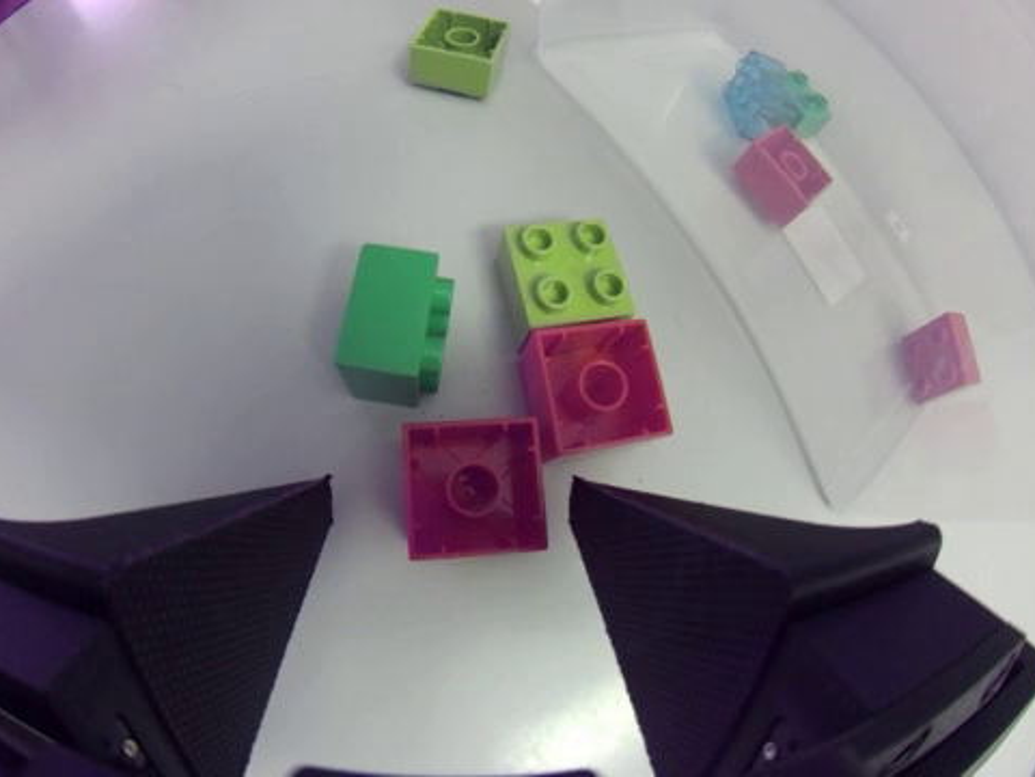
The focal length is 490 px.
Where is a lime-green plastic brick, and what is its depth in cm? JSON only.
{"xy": [566, 283], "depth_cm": 12.5}
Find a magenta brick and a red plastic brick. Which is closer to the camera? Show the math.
Magenta brick: at (781, 173), depth ≈ 14.4 cm
Red plastic brick: at (473, 486), depth ≈ 11.3 cm
Depths: 11.3 < 14.4
Closer to the camera: red plastic brick
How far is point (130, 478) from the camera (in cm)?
12.4
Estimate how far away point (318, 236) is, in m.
0.15
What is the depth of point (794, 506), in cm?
13.2
